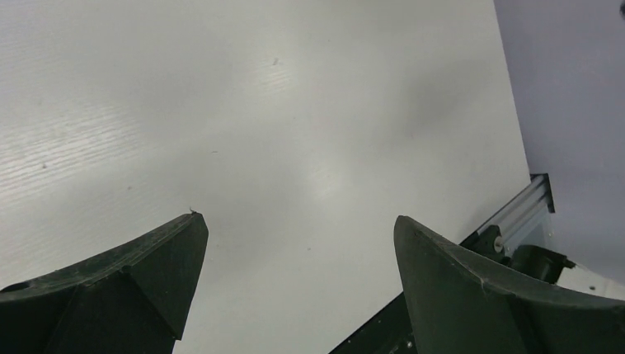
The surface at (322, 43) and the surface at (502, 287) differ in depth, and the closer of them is the surface at (502, 287).
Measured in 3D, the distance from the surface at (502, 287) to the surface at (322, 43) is forty-three centimetres.
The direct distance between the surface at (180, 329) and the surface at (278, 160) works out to thirty-one centimetres.
